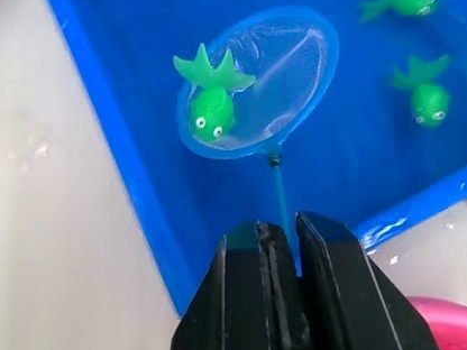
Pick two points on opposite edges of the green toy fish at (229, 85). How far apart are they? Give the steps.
Actual size ≈ 2.6 cm
Endpoints: (197, 95), (254, 78)
Size in the image = √((254 - 197)² + (95 - 78)²) = 59 px
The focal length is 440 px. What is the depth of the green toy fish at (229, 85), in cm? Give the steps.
Depth = focal length · actual size / size in the image = 440 · 2.6 / 59 = 19.4 cm
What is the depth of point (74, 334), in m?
0.241
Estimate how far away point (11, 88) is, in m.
0.301
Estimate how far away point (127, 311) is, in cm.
23.9
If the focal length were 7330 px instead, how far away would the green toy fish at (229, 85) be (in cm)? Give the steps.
Depth = focal length · actual size / size in the image = 7330 · 2.6 / 59 = 323.0 cm
